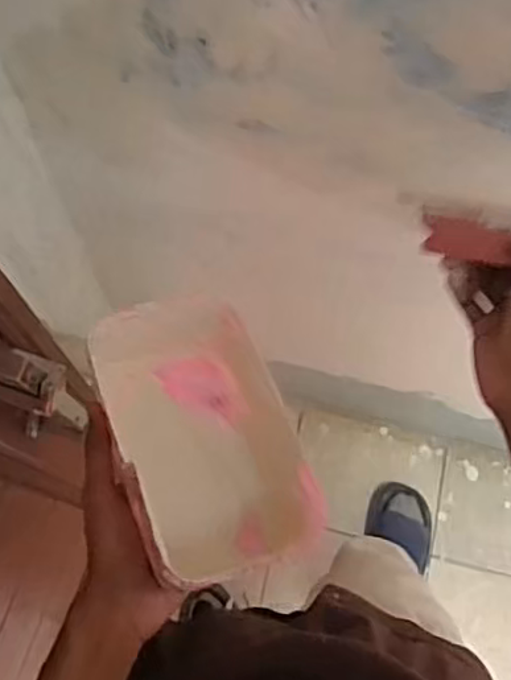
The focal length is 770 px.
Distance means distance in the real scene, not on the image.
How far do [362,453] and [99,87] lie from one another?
108.2 cm

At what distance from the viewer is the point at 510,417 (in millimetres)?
493

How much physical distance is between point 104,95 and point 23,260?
0.784ft

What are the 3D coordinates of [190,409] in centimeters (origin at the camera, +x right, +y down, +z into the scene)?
(-4.9, 5.0, 57.6)

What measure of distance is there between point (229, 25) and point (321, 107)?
0.109 metres

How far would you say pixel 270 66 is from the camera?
563 millimetres

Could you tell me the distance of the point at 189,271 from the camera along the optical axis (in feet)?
3.013

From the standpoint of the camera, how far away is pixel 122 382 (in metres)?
0.568

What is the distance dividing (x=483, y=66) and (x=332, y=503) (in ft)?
3.871

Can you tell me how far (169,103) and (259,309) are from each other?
0.351 m

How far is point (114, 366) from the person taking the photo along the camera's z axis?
0.560 m

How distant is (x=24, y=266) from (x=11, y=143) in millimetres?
152

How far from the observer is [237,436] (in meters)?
0.576

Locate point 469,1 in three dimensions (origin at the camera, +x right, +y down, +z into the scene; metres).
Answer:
(0.127, -0.204, 0.457)

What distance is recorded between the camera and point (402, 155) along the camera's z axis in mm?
634

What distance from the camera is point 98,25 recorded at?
0.571 meters

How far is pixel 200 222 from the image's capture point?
86.9 cm

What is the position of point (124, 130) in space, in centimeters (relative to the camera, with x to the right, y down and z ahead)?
(-12.5, -20.1, 71.5)
